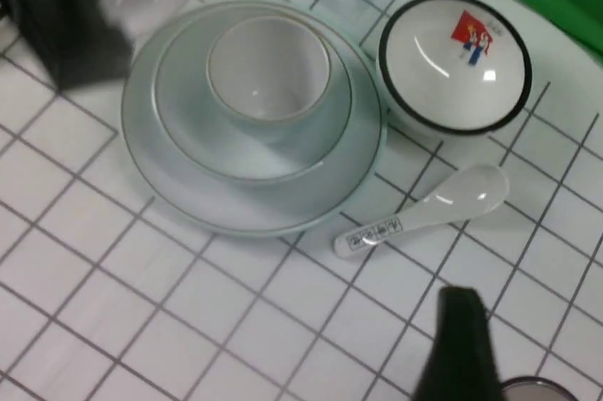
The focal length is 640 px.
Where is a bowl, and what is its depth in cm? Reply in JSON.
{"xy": [453, 61], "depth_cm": 49.0}
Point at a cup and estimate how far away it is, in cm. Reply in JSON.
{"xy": [267, 64], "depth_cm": 39.2}
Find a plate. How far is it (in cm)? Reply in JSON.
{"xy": [239, 210], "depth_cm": 42.9}
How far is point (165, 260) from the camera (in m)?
0.422
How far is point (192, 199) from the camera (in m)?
0.426
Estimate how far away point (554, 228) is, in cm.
49.1
